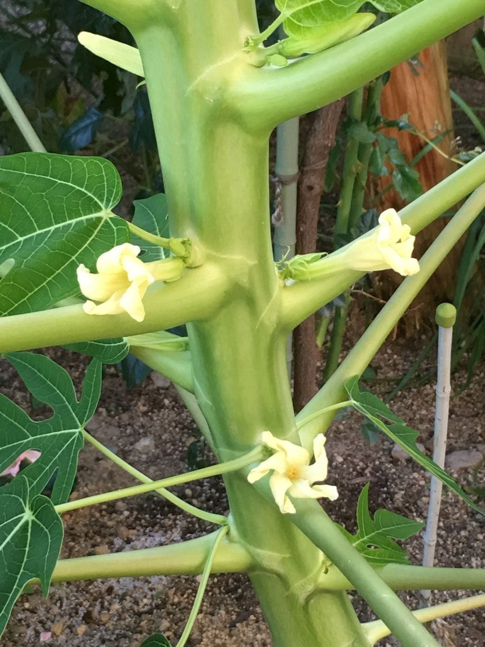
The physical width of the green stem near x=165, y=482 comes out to 0.6 cm.
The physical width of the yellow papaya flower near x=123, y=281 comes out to 4.8 cm.
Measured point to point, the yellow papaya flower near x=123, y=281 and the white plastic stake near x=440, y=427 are 62.3 cm apart.
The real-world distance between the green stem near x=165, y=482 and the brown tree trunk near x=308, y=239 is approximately 58.1 cm.
